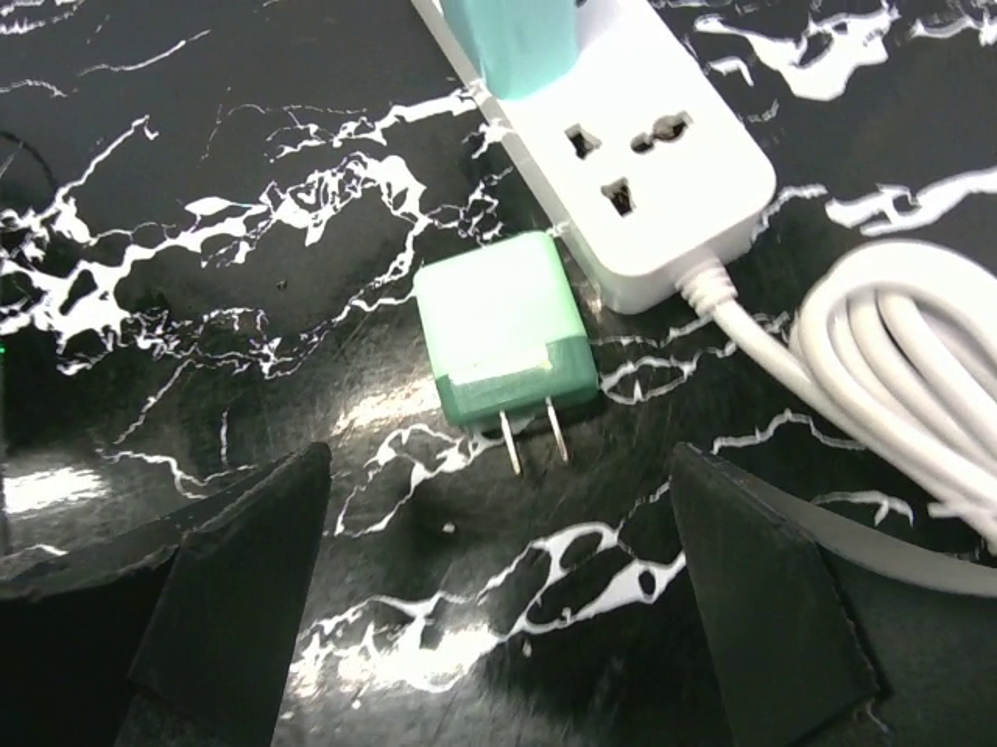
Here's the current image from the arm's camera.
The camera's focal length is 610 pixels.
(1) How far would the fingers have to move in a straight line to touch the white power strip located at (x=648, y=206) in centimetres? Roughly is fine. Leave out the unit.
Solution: 7
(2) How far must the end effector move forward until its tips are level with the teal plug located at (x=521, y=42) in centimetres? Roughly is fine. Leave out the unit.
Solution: 8
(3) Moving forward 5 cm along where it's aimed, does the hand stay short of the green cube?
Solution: No.
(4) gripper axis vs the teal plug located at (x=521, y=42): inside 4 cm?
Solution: No.
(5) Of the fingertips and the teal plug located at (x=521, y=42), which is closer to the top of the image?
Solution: The teal plug located at (x=521, y=42).
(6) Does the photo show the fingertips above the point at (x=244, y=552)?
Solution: Yes.
